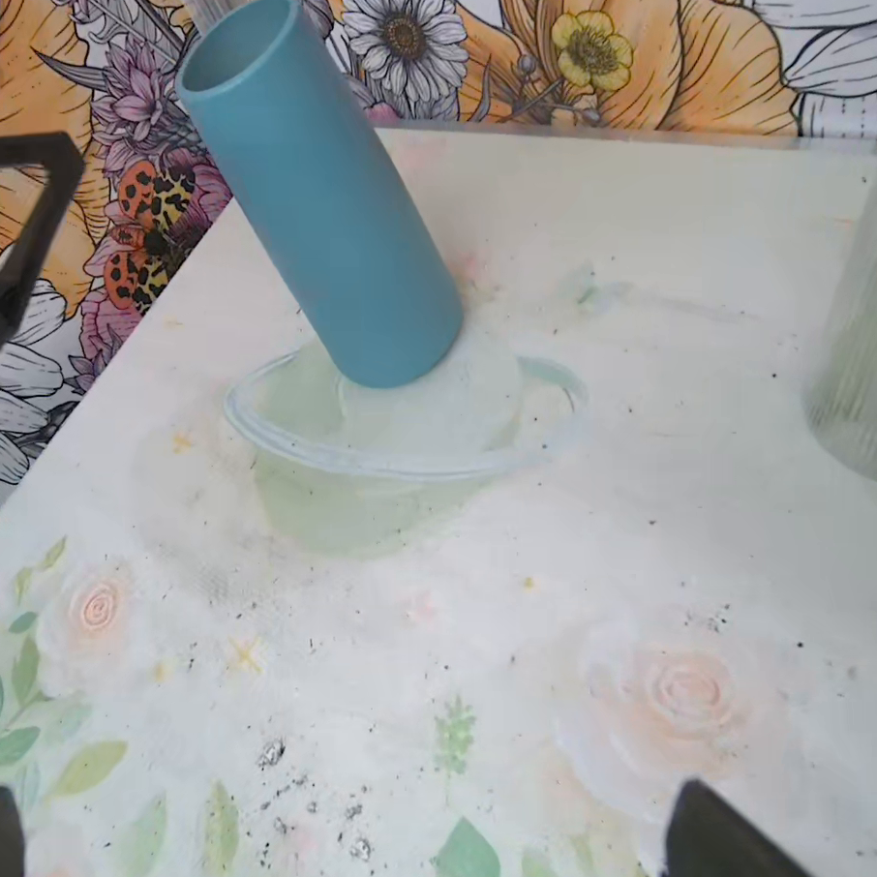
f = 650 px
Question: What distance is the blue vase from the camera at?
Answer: The blue vase sits 31.6 cm from the camera.

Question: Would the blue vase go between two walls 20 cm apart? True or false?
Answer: true

